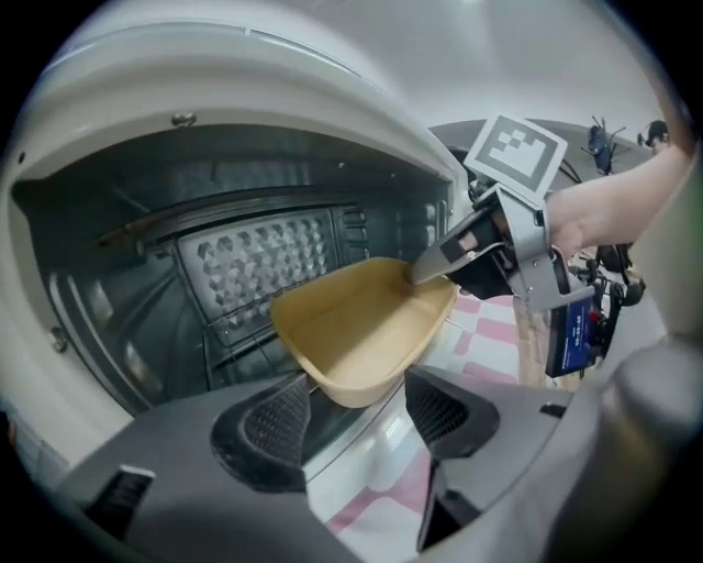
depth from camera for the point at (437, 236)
Roughly 22.7 cm from the viewpoint.

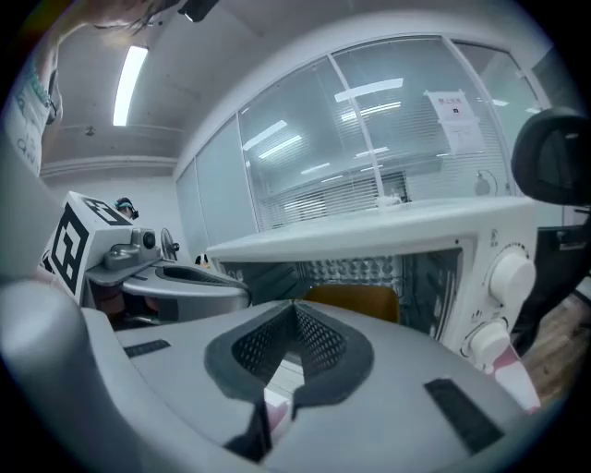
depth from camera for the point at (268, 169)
Roughly 116.6 cm from the viewpoint.

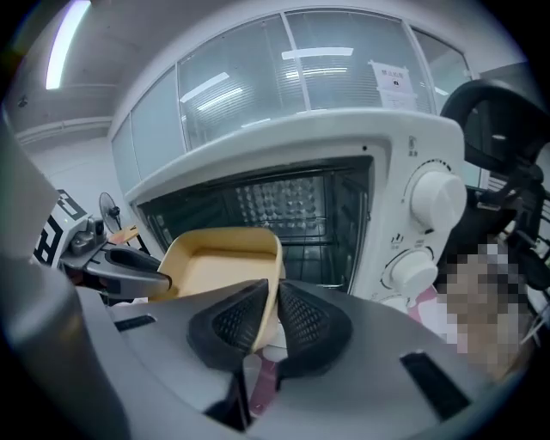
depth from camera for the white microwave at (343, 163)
Roughly 8.3 cm from the viewpoint.

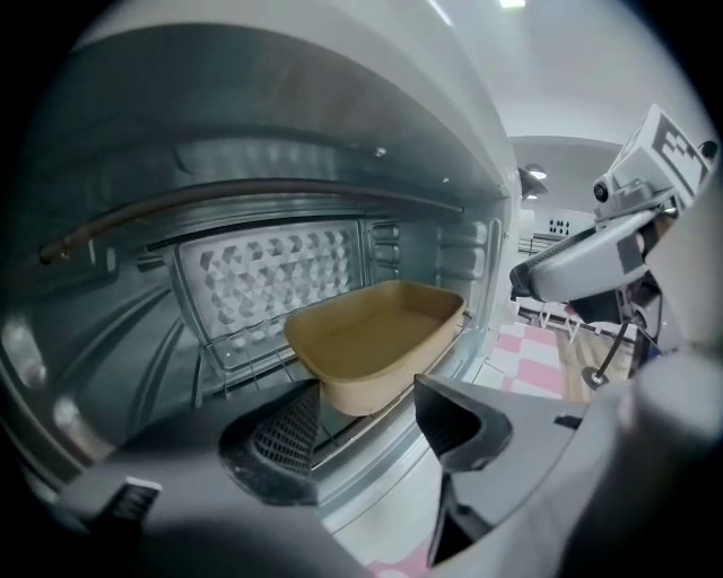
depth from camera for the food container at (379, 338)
Roughly 18.2 cm from the viewpoint.

